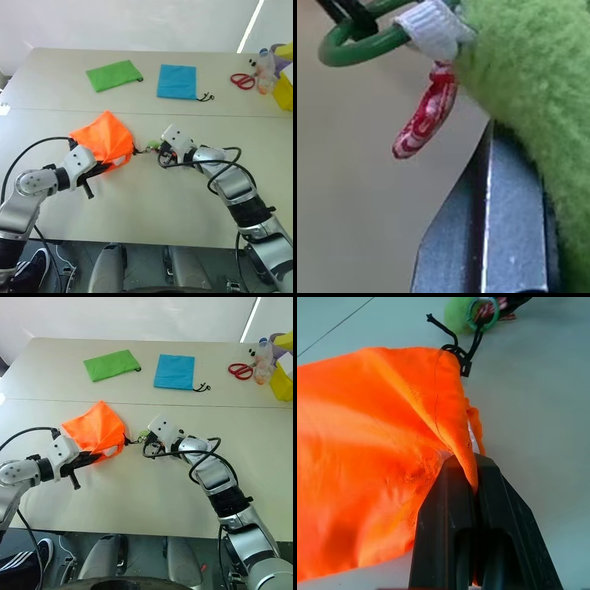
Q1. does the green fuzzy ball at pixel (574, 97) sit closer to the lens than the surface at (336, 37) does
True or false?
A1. true

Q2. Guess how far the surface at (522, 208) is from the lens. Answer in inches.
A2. 2.6 inches

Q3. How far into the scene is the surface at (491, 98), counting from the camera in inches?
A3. 3.0 inches

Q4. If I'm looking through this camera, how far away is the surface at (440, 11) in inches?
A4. 3.1 inches

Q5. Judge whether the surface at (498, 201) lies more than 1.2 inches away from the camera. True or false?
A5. true

